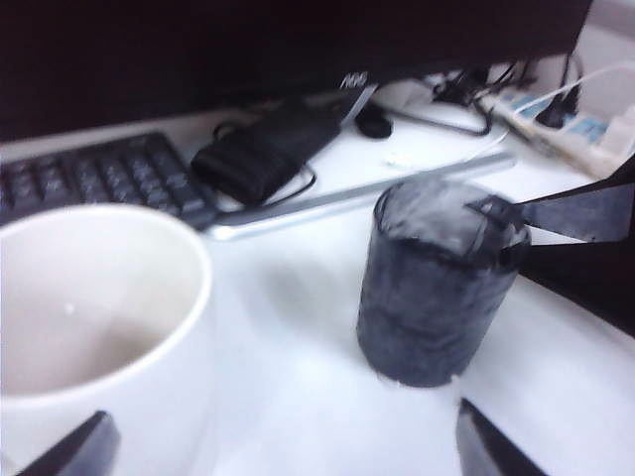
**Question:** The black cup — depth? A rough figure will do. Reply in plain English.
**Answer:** About 8 inches from the camera.

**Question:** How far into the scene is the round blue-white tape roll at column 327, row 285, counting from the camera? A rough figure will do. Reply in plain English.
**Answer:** This image doesn't seem to have a round blue-white tape roll in it.

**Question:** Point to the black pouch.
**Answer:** column 263, row 149

